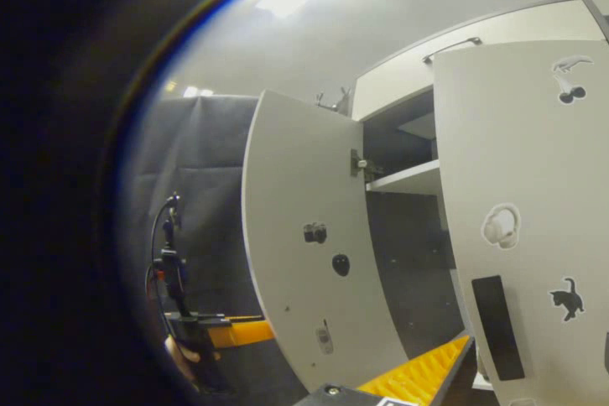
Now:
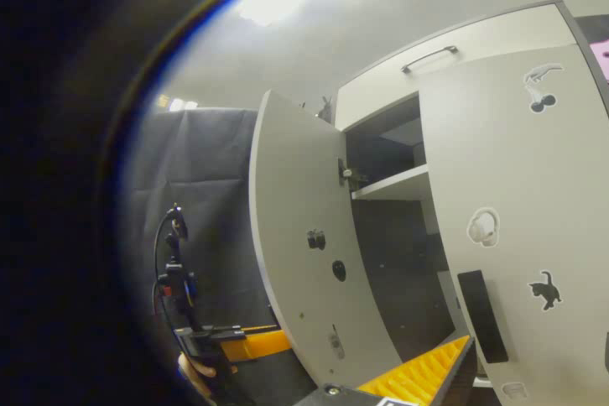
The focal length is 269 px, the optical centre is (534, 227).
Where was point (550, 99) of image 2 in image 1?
[580, 91]
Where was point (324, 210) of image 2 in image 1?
[332, 202]
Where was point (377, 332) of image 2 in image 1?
[384, 329]
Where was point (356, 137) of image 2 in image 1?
[373, 127]
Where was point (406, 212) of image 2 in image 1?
[421, 207]
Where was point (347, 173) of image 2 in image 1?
[363, 163]
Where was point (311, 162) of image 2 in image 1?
[325, 151]
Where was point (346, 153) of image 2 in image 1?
[362, 144]
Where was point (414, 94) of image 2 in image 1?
[435, 85]
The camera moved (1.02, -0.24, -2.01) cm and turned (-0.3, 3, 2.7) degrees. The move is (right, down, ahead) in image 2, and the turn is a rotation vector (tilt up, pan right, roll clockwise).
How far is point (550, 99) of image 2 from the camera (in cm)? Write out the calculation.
In image 1: (580, 91)
Lens distortion: too large to triangulate
Depth ≈ 33.5 cm
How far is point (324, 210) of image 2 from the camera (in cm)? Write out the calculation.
In image 1: (332, 202)
Lens distortion: too large to triangulate
Depth ≈ 37.1 cm
